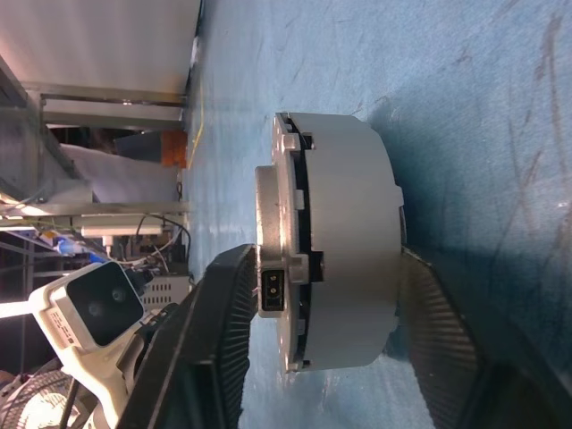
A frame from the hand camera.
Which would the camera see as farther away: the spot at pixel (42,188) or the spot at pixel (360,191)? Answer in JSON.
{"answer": "spot at pixel (42,188)"}

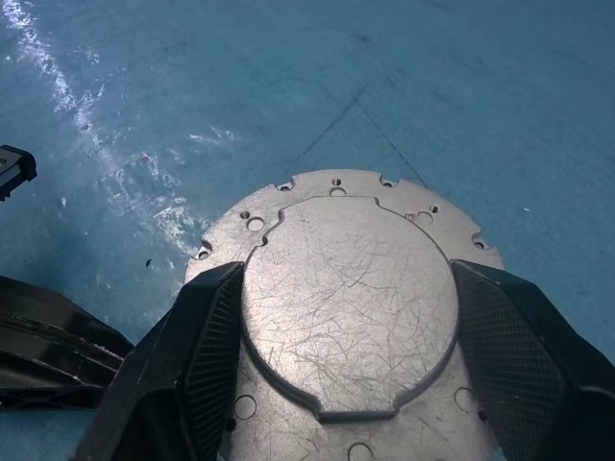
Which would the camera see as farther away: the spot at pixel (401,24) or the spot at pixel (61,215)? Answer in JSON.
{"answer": "spot at pixel (401,24)"}

